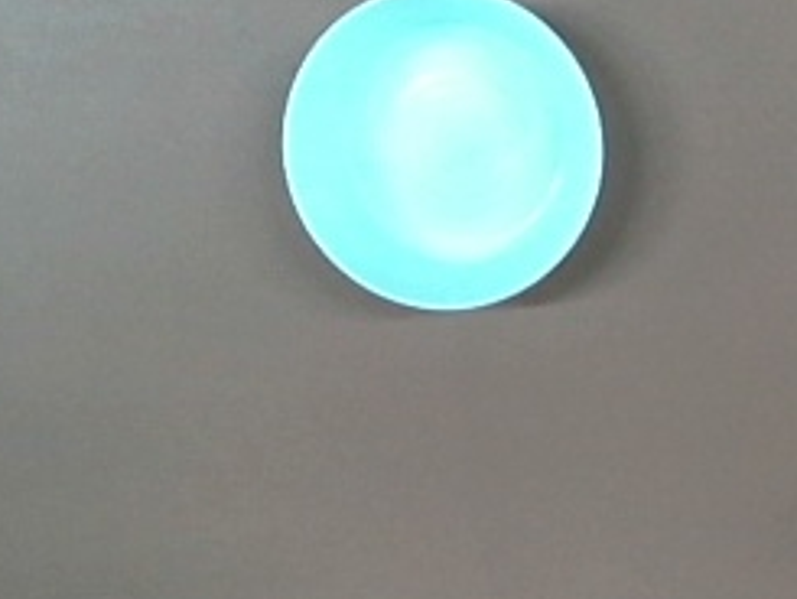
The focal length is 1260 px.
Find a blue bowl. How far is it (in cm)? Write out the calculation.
Location: (440, 112)
Edges: (284, 146), (600, 146)
Size in pixels = 600 − 284 = 316 px
Actual size ≈ 11.9 cm
Distance = focal length × actual size / size in pixels = 1260 × 11.9 / 316 = 47.4 cm
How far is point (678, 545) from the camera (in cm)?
54.1
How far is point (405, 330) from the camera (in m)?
0.528
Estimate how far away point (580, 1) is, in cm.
49.5
